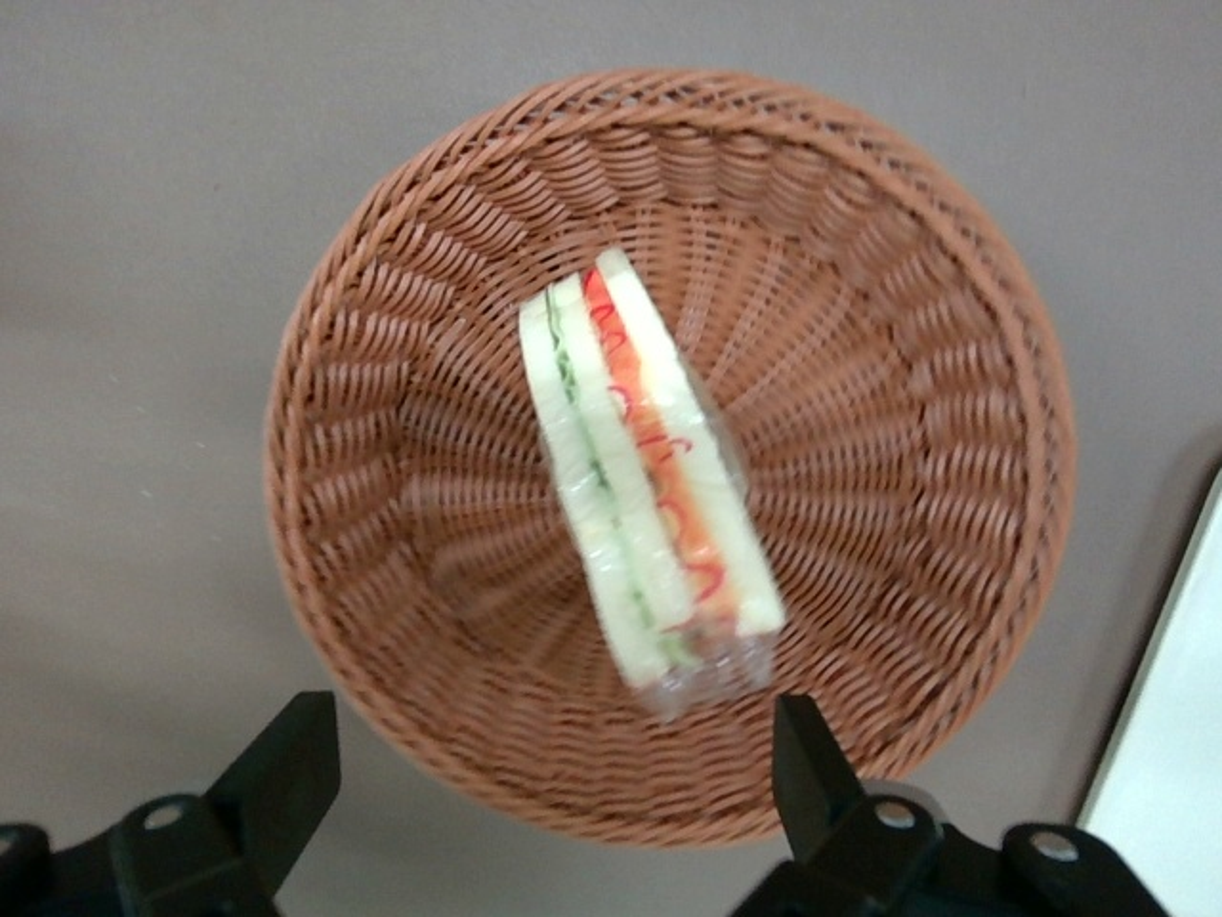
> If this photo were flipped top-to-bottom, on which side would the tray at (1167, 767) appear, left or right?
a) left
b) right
b) right
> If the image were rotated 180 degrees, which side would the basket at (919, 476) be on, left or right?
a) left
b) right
a) left
